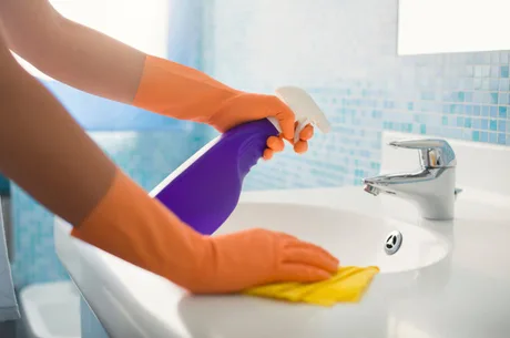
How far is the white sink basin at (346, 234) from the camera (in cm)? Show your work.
Edge pixels: (232, 213), (444, 257)
Real size ≈ 33.3 cm
Size in the image = √((444 - 232)² + (257 - 213)²) = 217 px
Focal length ≈ 650 px
Distance from the camera = focal length · real size / size in the image = 650 · 33.3 / 217 = 99.7 cm
